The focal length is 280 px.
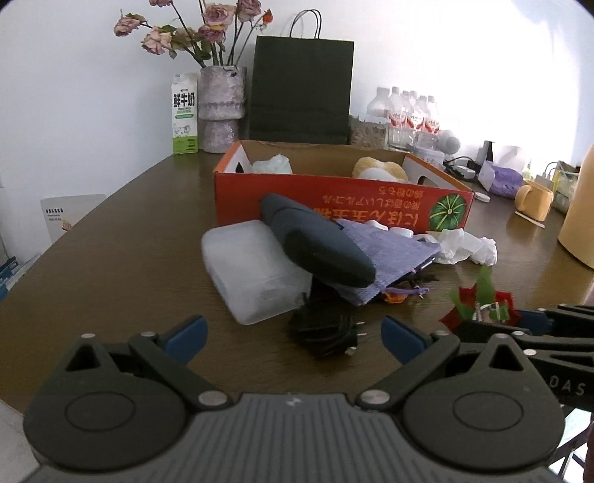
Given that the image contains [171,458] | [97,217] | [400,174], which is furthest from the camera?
[400,174]

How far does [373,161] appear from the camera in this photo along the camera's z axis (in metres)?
0.444

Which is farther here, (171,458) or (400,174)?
(400,174)

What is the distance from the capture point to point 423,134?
28.82 inches

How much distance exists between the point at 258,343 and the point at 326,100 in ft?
2.097

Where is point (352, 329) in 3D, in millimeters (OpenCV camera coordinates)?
(38, 53, 175)

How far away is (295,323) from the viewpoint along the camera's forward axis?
196 mm

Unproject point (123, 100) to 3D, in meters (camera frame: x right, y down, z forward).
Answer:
(-0.569, -0.490, 0.694)

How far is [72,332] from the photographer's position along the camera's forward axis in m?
0.169

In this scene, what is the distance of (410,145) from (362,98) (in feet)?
0.673

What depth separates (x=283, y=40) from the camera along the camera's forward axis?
564 millimetres

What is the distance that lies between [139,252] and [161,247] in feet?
0.089

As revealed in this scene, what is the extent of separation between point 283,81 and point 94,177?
0.767m

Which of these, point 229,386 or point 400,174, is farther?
point 400,174

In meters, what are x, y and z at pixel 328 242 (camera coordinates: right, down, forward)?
(0.021, -0.004, 0.176)

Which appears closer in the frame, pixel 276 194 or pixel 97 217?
pixel 276 194

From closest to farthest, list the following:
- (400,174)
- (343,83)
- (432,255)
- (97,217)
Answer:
1. (432,255)
2. (97,217)
3. (400,174)
4. (343,83)

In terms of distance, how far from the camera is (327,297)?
22.1cm

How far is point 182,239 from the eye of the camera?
0.308 m

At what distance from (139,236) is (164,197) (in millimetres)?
135

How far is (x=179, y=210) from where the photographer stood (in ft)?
1.239

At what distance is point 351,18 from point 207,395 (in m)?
0.914

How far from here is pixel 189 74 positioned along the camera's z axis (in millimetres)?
615
